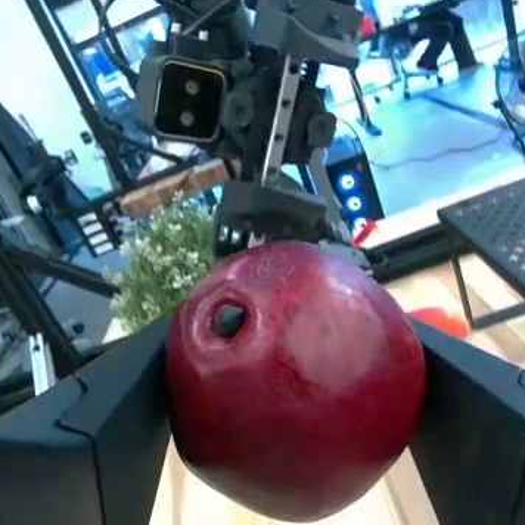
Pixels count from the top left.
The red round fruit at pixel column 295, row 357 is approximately 4.3 centimetres in width.
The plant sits 48.2 centimetres from the camera.
